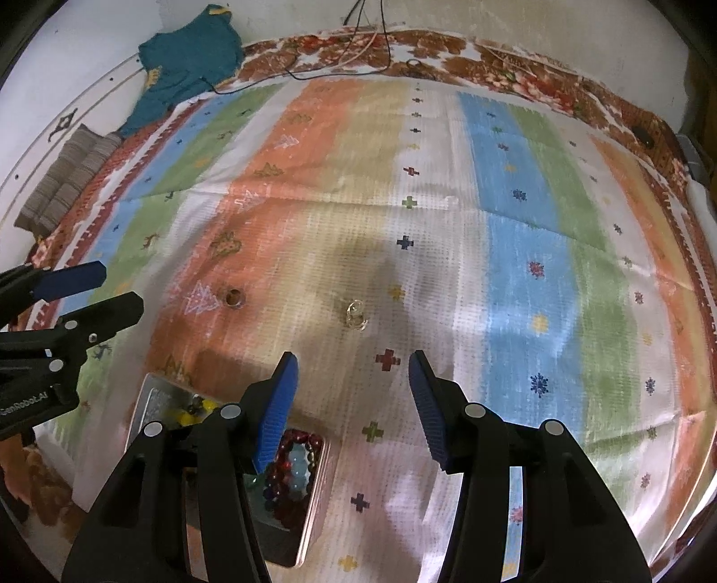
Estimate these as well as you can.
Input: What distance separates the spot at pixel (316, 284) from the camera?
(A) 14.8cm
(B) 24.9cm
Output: B
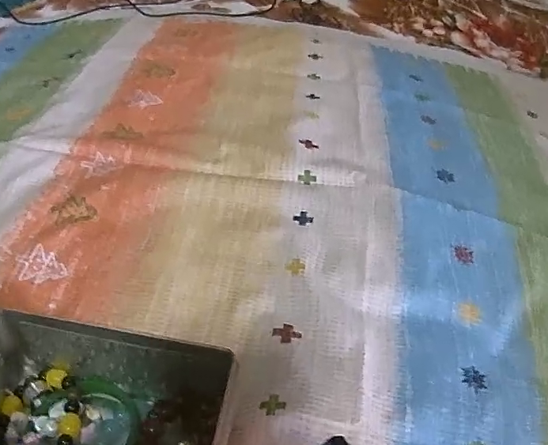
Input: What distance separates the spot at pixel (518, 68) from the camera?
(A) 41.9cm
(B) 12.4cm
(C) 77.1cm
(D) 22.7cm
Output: C
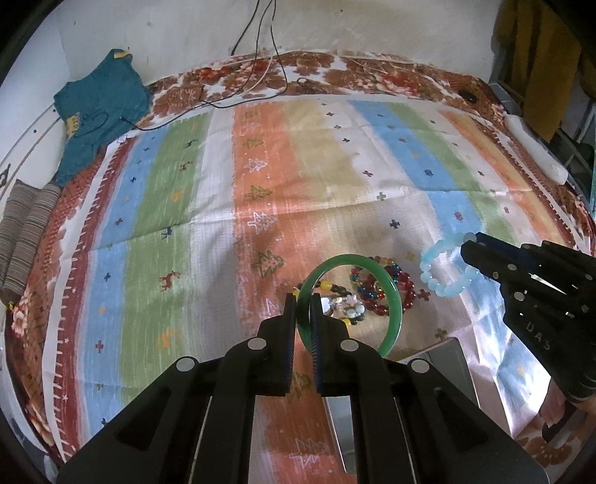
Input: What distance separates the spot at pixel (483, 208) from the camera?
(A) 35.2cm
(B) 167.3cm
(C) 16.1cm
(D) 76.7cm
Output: A
